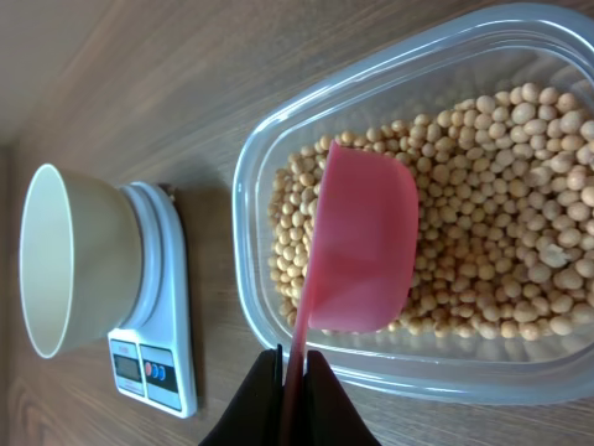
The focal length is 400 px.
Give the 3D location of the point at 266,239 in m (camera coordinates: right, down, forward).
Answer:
(-0.015, 0.008, 0.195)

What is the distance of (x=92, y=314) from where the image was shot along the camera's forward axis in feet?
1.017

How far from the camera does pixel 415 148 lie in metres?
0.176

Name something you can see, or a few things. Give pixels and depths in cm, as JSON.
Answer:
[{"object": "pink scoop", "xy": [361, 236], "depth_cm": 13.3}]

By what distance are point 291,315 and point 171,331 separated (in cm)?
20.3

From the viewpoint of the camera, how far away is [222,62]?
34.0 cm

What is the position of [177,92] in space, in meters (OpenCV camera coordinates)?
(-0.117, -0.128, 0.392)

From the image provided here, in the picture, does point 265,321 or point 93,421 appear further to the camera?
point 93,421

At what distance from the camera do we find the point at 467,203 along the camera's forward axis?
0.545 ft

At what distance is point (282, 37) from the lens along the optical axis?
11.32 inches

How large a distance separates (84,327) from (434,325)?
272 millimetres

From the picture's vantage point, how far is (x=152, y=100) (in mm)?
429

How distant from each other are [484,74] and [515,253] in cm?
6.6

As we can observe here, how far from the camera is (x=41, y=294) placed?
1.307 feet

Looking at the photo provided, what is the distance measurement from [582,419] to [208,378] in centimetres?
26.9

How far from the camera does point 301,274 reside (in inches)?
7.14

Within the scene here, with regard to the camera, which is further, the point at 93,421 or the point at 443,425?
the point at 93,421

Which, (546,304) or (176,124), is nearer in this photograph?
(546,304)
